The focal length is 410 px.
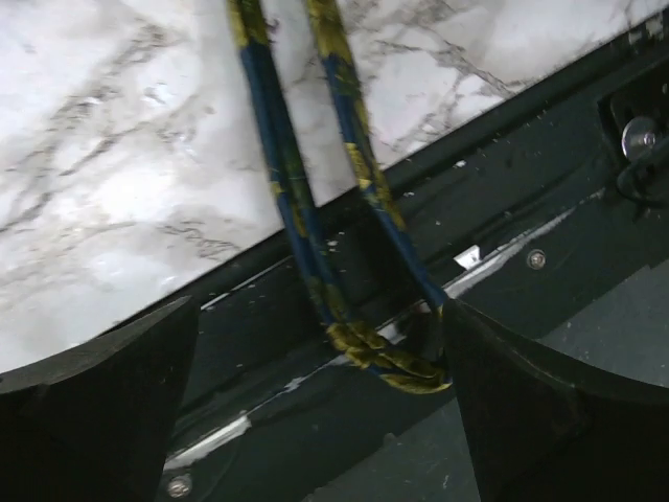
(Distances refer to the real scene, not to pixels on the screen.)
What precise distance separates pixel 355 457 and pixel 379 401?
1.43 inches

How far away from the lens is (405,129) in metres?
0.228

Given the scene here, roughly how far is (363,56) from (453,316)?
0.507 feet

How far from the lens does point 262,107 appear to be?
0.635 feet

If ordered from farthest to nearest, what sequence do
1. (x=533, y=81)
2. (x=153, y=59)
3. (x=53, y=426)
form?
(x=533, y=81)
(x=153, y=59)
(x=53, y=426)

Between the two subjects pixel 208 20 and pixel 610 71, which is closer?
pixel 208 20

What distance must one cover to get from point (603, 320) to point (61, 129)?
32.9cm

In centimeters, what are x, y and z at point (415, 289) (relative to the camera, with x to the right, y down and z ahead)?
(4.5, 1.9, 23.7)

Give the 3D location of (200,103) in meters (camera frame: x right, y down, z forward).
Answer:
(-0.070, -0.078, 0.207)

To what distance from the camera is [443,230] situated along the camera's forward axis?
23.9cm

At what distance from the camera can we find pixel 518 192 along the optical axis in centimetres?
24.5

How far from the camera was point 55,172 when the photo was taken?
19.7 centimetres

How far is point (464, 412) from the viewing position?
0.409ft

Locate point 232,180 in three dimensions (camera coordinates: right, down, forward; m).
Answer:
(-0.055, -0.039, 0.213)

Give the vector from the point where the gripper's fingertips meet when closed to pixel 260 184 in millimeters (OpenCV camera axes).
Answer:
(-34, -57, 67)

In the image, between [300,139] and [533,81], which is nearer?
[300,139]

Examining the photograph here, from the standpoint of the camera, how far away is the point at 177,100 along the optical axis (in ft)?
0.671

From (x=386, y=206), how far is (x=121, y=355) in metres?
0.142

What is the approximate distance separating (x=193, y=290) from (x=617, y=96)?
272 millimetres

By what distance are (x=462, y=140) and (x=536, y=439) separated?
0.624ft

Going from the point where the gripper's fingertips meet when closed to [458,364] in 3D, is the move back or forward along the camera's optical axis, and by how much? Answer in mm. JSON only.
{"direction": "back", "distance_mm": 18}

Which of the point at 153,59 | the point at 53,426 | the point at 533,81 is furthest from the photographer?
the point at 533,81

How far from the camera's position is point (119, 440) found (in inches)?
3.78

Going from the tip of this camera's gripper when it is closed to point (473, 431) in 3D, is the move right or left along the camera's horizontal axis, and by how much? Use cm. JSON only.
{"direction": "right", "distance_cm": 4.6}

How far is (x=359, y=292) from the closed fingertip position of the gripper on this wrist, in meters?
0.085

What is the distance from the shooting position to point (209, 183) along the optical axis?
21.1cm

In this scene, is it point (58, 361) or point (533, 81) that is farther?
point (533, 81)
